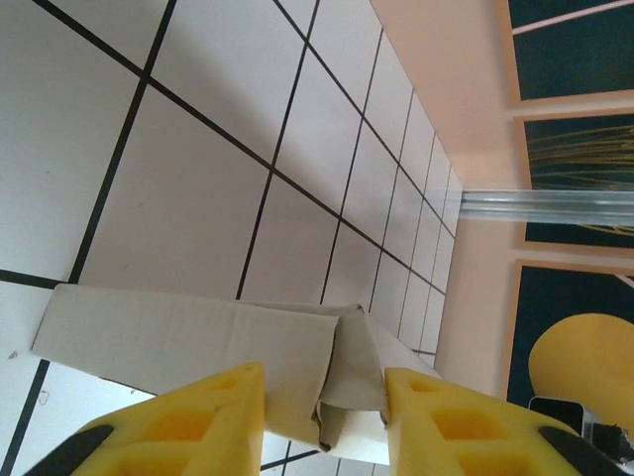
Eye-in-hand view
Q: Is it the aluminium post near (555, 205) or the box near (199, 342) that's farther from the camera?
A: The aluminium post.
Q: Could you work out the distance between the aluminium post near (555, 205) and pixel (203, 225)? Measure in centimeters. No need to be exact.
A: 62 cm.
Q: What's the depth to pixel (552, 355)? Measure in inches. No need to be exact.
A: 24 in.
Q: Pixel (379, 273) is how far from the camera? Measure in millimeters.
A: 426 mm.
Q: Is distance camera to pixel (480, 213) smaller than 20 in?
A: Nope.
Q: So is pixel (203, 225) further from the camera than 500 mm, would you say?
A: Nope.
